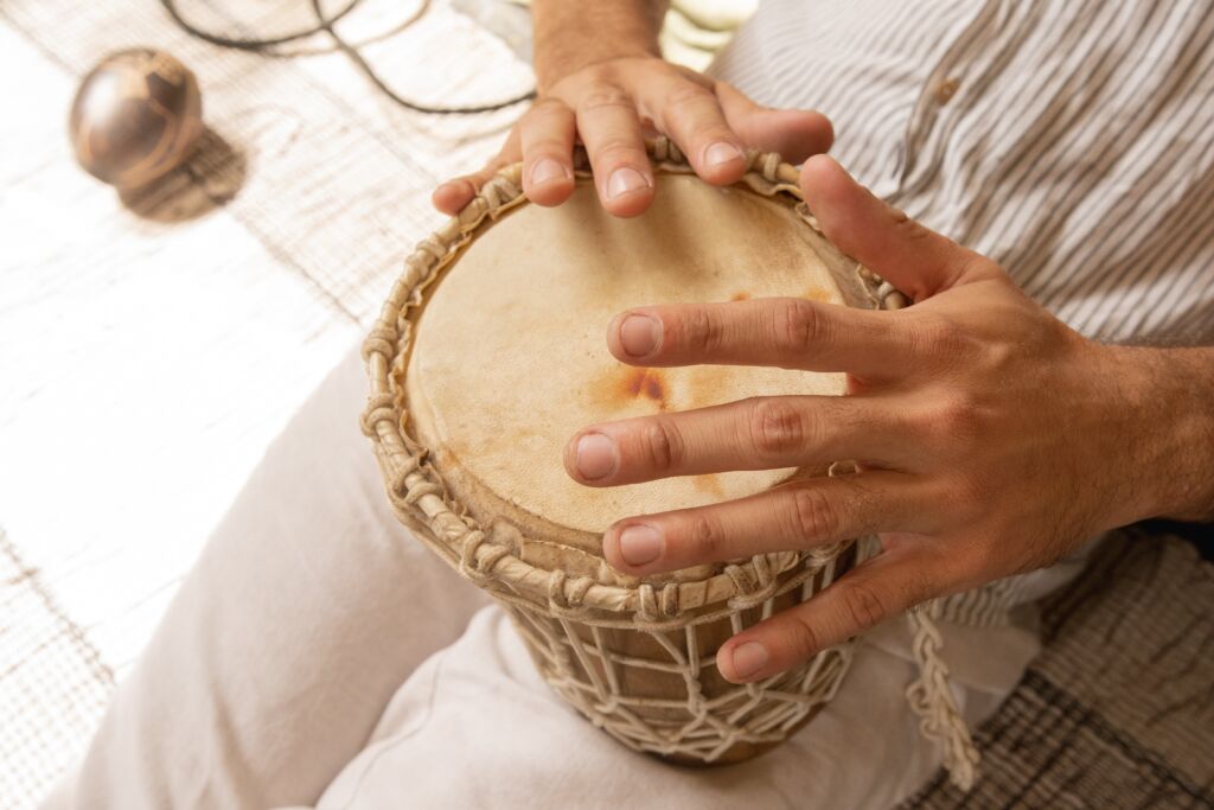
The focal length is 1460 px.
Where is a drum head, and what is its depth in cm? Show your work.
Location: (561, 359)
Edges: (426, 447), (805, 221)
Apparent span = sqrt((805 - 426)^2 + (447 - 221)^2) = 441 px
Real span ≈ 15.4 cm
Depth = focal length * real span / apparent span = 1460 * 15.4 / 441 = 51.0 cm
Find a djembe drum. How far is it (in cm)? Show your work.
Location: (557, 377)
Edges: (518, 168), (673, 757)
Apparent span = sqrt((673 - 518)^2 + (757 - 168)^2) = 609 px
Real span ≈ 21.3 cm
Depth = focal length * real span / apparent span = 1460 * 21.3 / 609 = 51.1 cm
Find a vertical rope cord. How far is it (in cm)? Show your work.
Location: (940, 700)
Edges: (915, 607), (964, 790)
Apparent span = sqrt((964 - 915)^2 + (790 - 607)^2) = 189 px
Real span ≈ 7.6 cm
Depth = focal length * real span / apparent span = 1460 * 7.6 / 189 = 58.7 cm
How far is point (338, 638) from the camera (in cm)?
62.4
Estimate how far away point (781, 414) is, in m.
0.446
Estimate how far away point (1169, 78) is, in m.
0.579
